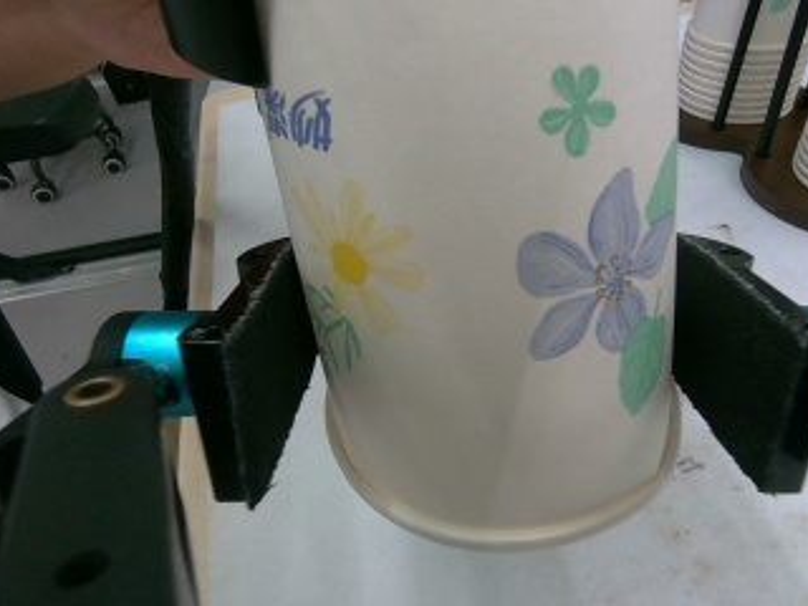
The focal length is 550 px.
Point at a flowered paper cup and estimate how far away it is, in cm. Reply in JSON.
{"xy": [468, 117], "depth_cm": 6.6}
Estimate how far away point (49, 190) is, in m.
1.670
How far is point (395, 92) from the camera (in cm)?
6.6
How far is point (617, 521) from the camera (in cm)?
9.3
